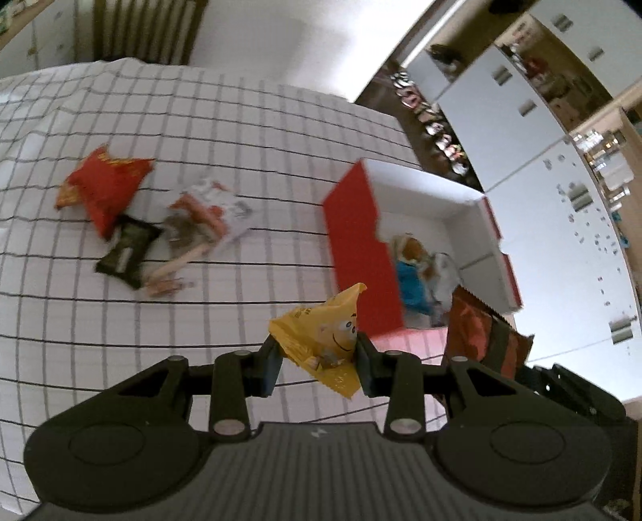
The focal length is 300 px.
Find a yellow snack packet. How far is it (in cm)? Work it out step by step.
Location: (325, 341)
Endpoints: (272, 336), (356, 341)
Span in pixels = √((356 − 272)² + (341 − 336)²) = 84 px
Actual span ≈ 3.8 cm
Distance = focal length × actual span ÷ span in pixels = 300 × 3.8 ÷ 84 = 13.6 cm
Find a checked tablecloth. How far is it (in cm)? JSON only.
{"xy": [241, 140], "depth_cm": 39.9}
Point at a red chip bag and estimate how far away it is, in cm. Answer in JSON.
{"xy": [104, 188], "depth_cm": 23.5}
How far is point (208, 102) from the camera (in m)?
0.398
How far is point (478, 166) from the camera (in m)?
1.871
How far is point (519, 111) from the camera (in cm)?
147.6
